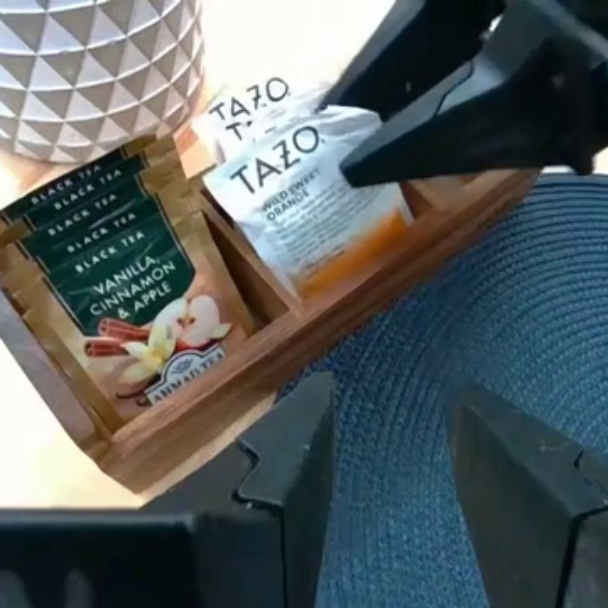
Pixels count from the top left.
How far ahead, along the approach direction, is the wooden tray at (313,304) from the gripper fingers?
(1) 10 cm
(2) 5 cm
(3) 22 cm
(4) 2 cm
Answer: 1
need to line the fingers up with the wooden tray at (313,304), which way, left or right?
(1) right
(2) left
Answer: 2
